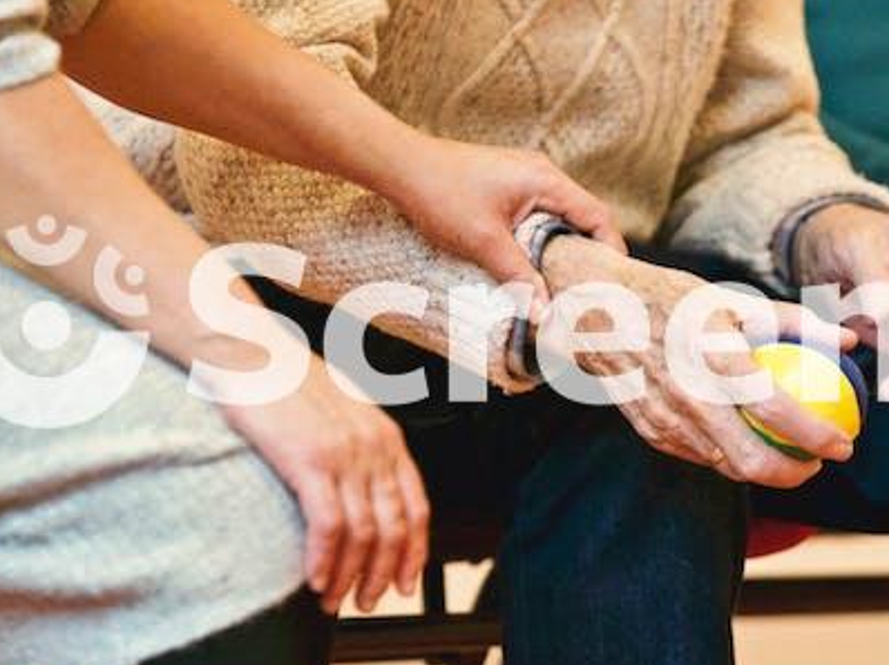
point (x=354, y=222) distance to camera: 1.4 m
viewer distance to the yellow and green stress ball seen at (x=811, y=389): 1.3 m
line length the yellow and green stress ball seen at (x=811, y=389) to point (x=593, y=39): 0.3 m
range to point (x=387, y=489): 1.2 m
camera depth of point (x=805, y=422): 1.2 m
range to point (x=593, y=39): 1.5 m
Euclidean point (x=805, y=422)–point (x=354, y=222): 0.3 m
